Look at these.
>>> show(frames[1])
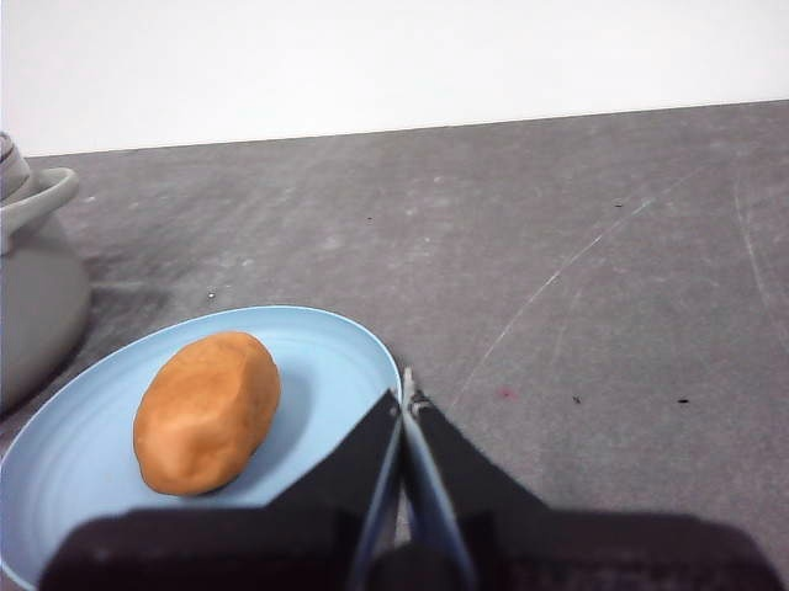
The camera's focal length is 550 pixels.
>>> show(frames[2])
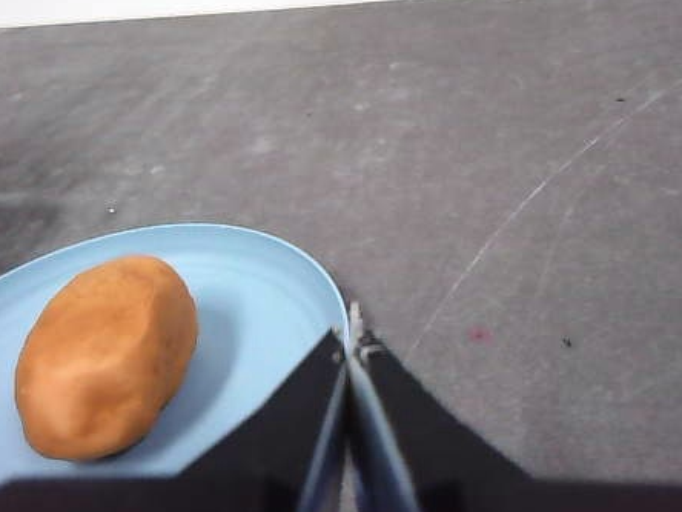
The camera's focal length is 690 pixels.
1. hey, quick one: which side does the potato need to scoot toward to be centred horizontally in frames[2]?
Right.
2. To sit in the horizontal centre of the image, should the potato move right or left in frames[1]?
Right.
